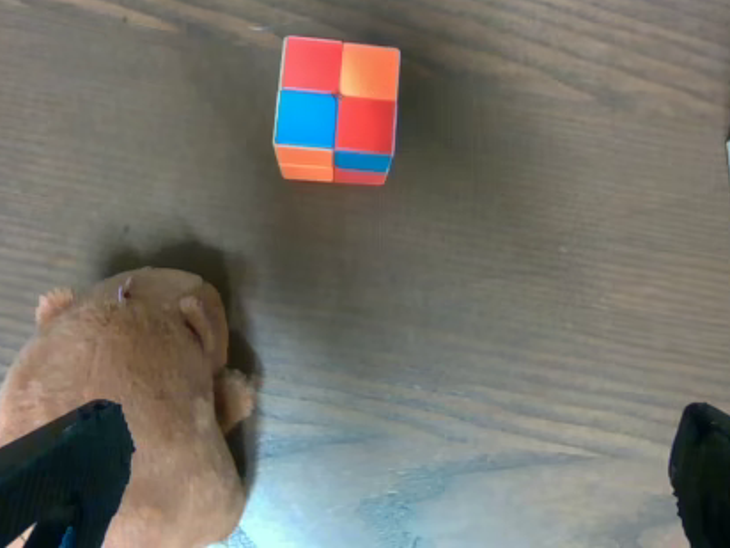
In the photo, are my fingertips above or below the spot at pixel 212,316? Below
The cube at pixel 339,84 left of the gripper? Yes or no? Yes
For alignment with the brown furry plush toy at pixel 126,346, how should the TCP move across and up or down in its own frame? 0.087m left, then 0.046m down
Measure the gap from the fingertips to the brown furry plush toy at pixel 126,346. 0.128m
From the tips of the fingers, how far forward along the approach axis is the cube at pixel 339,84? 0.172m
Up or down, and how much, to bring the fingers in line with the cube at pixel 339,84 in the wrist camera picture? 0.021m up
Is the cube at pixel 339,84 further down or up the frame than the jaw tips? Up
